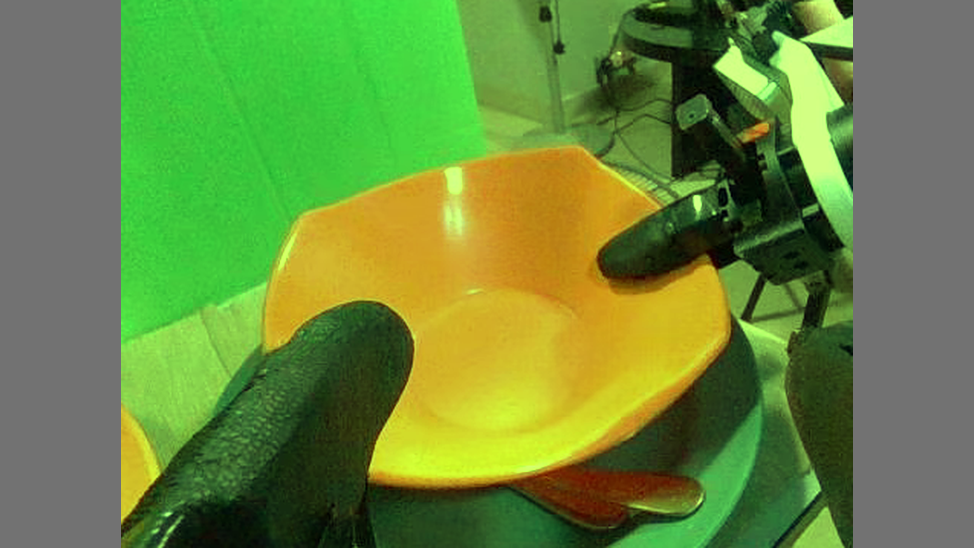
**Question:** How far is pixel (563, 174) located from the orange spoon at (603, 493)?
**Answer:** 17.5 centimeters

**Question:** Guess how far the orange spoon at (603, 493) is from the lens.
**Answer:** 22.3 centimeters

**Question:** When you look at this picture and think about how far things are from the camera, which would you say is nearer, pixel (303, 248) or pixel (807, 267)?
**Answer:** pixel (807, 267)

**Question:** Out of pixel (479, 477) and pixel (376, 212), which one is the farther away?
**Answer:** pixel (376, 212)

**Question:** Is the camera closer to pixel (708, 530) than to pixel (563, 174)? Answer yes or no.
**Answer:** yes

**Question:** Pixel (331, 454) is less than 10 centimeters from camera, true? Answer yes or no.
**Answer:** yes

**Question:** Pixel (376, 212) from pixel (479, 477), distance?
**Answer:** 17.9 centimeters

